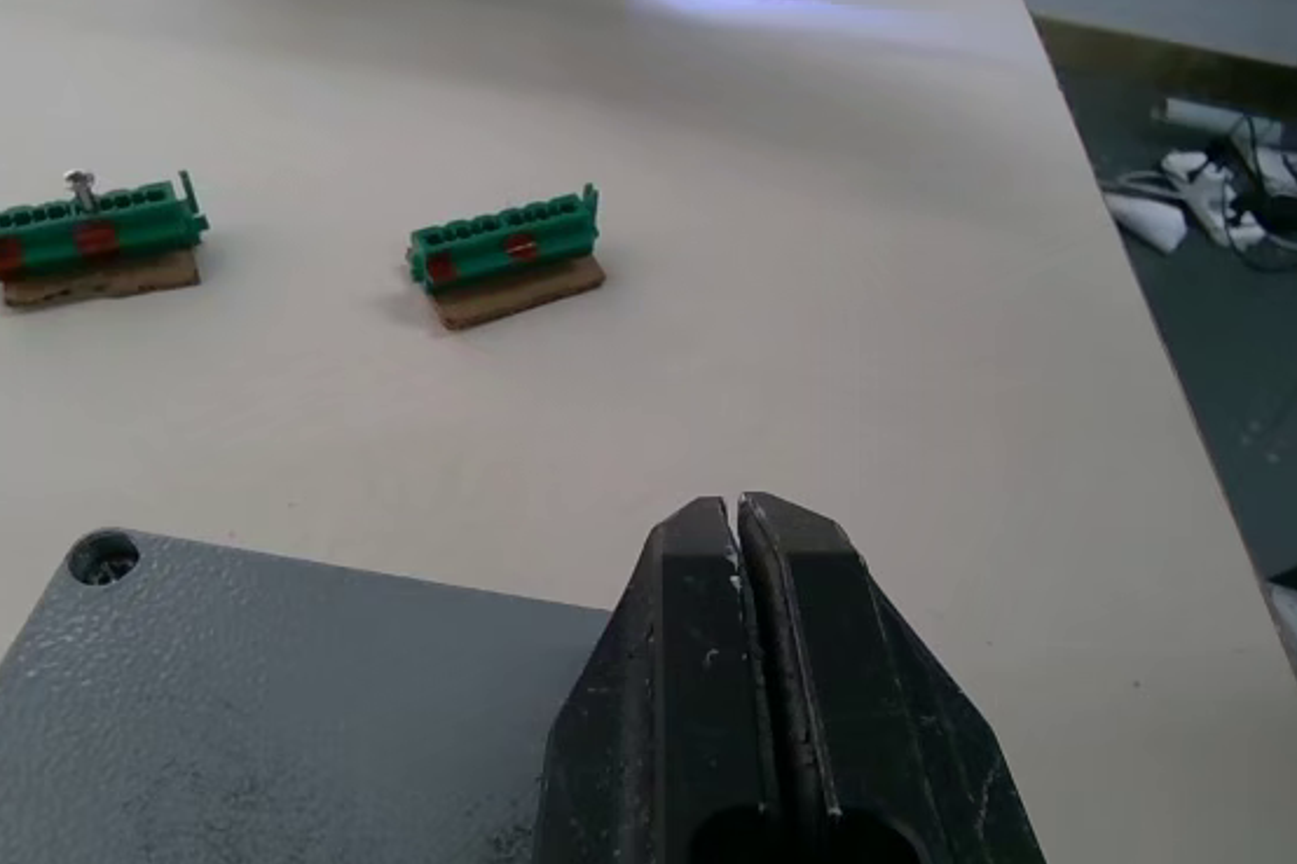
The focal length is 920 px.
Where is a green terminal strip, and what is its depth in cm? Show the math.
Pixel: (460, 254)
Edge pixels: (411, 266), (595, 218)
Apparent span = √((595 - 411)² + (266 - 218)²) = 190 px
True span ≈ 4.2 cm
Depth = focal length · true span / apparent span = 920 · 4.2 / 190 = 20.3 cm
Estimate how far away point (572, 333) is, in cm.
20.1
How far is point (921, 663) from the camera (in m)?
0.068
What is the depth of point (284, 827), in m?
0.083
